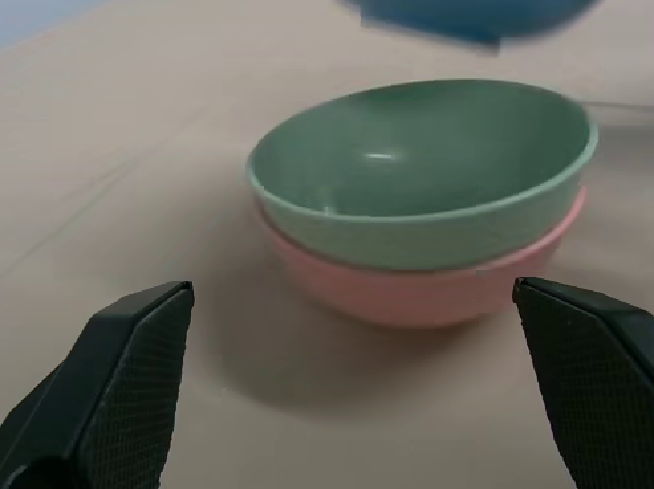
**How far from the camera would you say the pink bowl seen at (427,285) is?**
18.6 cm

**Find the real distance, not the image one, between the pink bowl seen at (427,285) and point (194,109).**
32.4 cm

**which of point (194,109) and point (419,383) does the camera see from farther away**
point (194,109)

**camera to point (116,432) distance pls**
6.3 cm

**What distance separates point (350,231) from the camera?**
17.9 cm

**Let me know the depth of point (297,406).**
20.7 cm

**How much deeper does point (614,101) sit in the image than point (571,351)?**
28.3 cm

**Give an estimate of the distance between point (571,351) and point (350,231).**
10.3 cm

